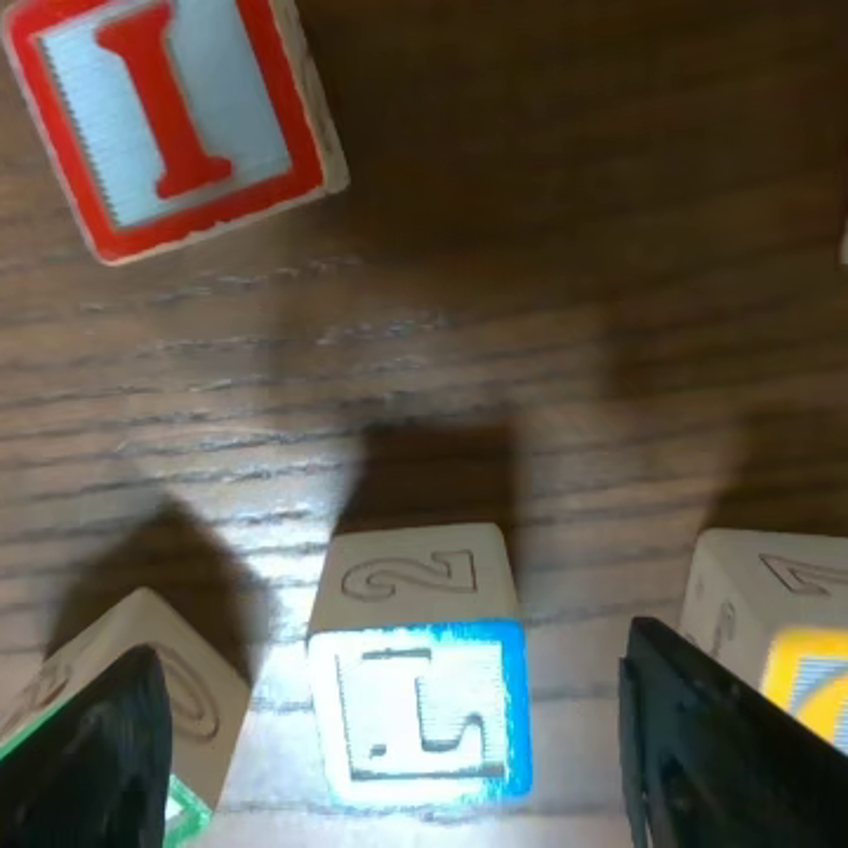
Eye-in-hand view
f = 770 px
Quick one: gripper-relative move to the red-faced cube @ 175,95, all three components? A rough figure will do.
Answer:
Left 2 cm, then up 7 cm, then forward 2 cm
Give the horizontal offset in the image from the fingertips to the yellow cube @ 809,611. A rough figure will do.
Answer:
Right 6 cm
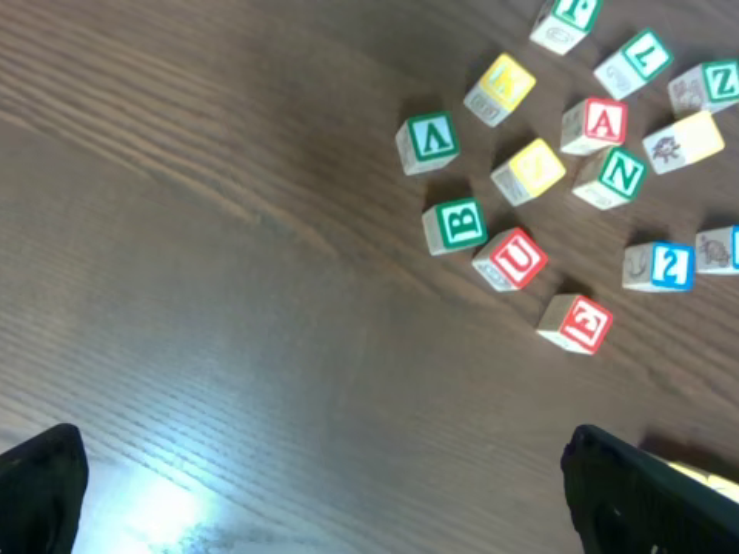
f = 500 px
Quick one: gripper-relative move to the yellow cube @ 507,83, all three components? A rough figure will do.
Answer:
Right 12 cm, then up 4 cm, then forward 29 cm
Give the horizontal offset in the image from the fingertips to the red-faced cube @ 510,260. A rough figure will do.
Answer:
Right 12 cm
